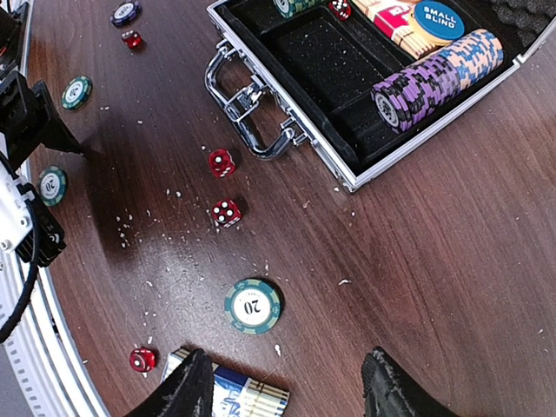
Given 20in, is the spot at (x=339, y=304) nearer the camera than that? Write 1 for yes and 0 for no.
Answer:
1
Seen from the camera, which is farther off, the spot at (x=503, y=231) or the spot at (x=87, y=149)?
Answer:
The spot at (x=87, y=149).
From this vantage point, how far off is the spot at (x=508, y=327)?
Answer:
7.1in.
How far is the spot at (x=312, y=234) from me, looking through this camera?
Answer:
8.2in.
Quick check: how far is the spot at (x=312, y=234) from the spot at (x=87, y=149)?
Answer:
8.9in.
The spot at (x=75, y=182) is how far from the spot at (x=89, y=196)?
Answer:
1.1in.
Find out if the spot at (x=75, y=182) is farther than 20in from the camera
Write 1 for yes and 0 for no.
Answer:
0
